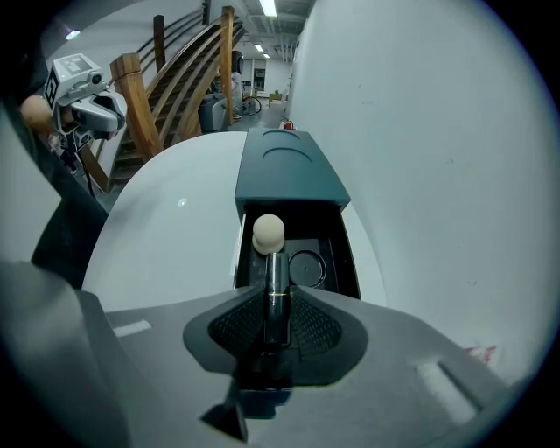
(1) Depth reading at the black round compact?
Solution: About 16.4 centimeters.
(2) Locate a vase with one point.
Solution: I don't see a vase.
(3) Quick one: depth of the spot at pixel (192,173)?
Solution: Depth: 27.2 centimeters.
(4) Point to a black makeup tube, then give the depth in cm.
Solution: (276,272), 12.0 centimeters
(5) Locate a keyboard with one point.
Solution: I don't see the keyboard anywhere in the frame.
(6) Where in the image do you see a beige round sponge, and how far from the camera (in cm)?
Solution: (269,231), 14.1 centimeters
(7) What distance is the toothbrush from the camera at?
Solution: I don't see any toothbrush in this image.
